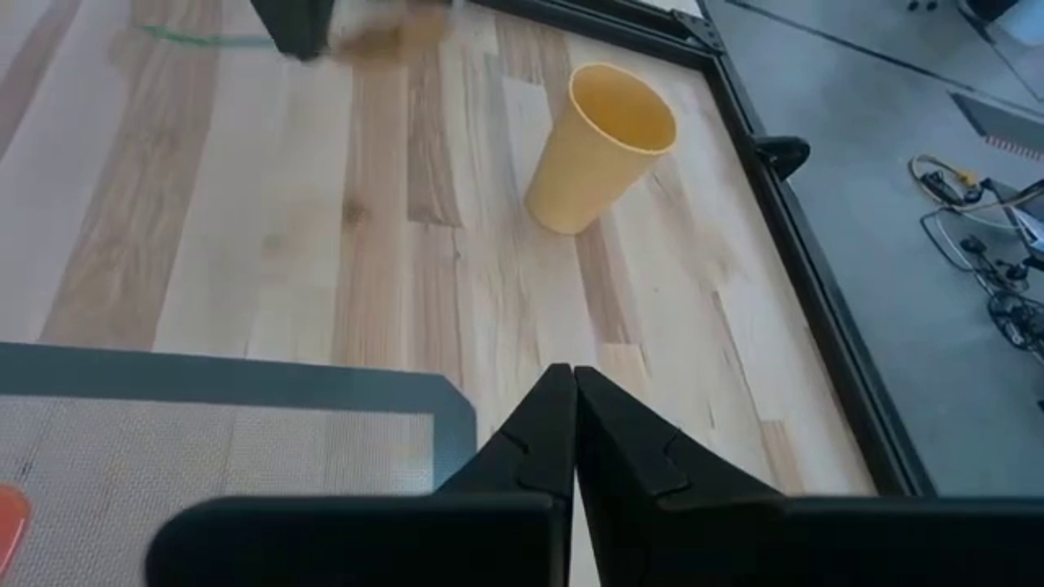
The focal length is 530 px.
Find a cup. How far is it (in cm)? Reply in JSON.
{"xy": [592, 139], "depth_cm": 32.9}
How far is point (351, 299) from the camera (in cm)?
32.3
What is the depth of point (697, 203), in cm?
50.4
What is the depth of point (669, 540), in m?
0.054
